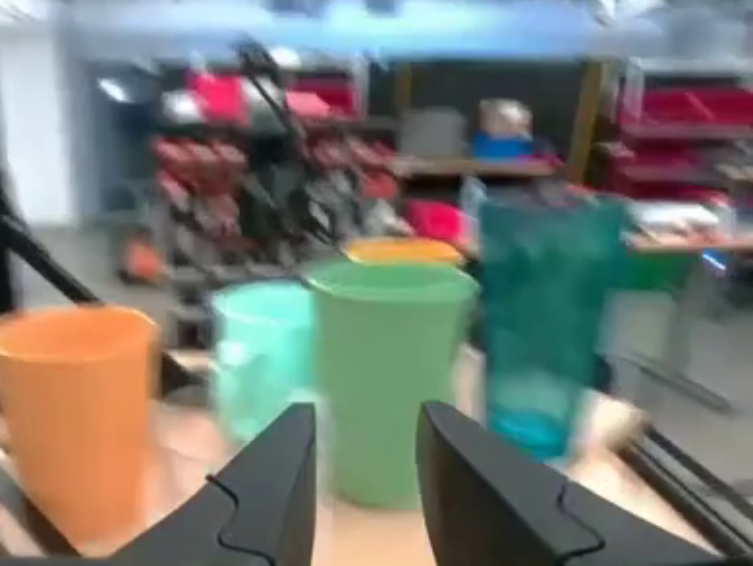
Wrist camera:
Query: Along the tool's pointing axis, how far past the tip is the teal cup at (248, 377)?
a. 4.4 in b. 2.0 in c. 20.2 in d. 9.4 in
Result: d
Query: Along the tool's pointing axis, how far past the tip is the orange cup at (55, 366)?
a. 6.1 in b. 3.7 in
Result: a
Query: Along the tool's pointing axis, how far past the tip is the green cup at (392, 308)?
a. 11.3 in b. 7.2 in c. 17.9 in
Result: b
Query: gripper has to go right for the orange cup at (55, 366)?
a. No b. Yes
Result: a
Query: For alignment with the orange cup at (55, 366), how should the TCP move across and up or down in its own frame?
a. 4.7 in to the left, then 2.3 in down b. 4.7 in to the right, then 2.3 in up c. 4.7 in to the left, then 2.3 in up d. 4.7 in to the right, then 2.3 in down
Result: a
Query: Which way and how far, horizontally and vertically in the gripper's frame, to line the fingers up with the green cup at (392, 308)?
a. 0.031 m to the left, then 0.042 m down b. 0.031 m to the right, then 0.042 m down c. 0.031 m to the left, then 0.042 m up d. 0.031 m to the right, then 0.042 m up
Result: b
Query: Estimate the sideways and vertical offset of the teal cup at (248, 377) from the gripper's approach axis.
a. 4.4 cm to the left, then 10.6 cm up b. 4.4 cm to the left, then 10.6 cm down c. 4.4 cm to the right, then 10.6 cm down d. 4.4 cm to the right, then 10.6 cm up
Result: b
